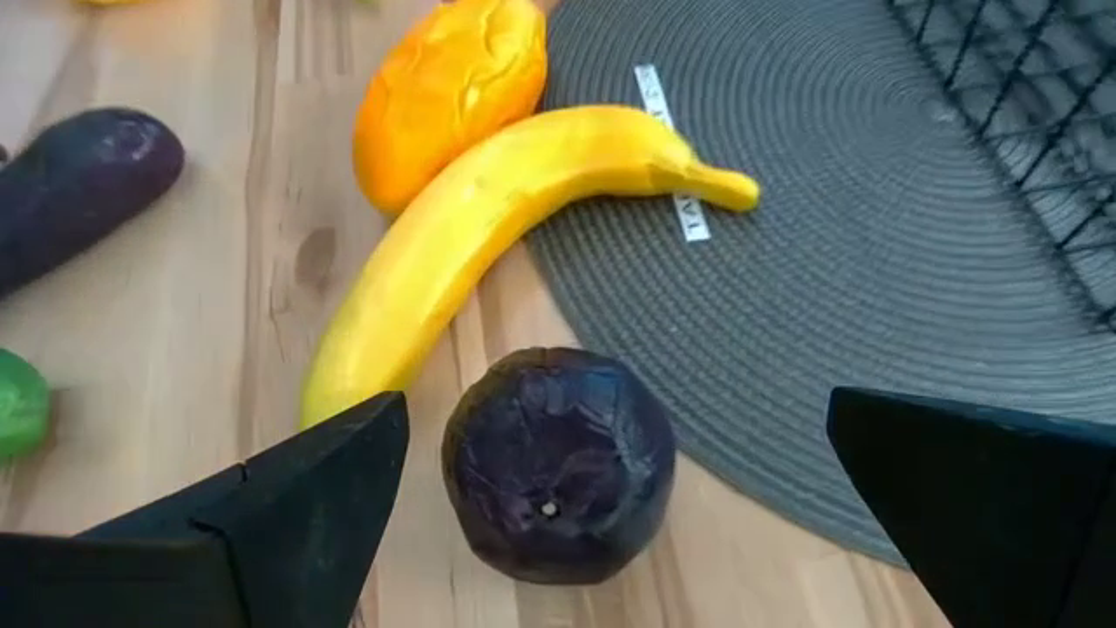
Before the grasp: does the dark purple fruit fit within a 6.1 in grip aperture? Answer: yes
